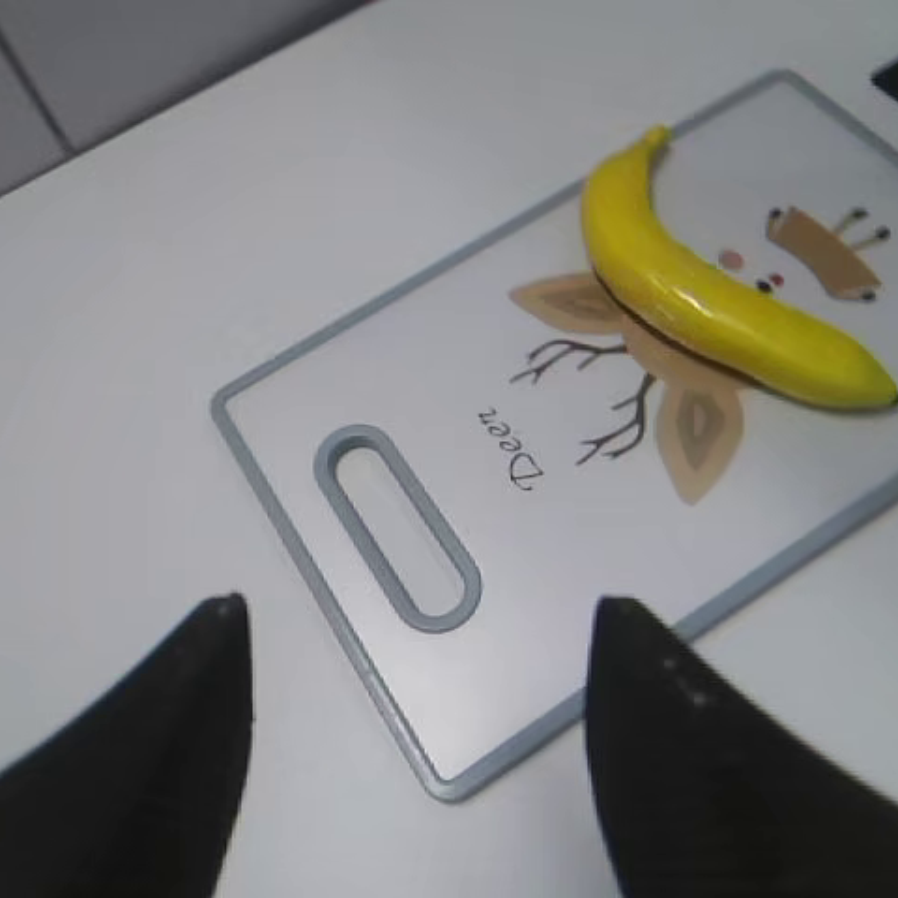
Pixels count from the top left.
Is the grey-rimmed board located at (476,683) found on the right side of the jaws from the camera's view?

yes

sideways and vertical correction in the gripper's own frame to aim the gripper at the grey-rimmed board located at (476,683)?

right 2.8 centimeters / down 16.3 centimeters

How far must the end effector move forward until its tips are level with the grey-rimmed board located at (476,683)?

21.8 centimeters

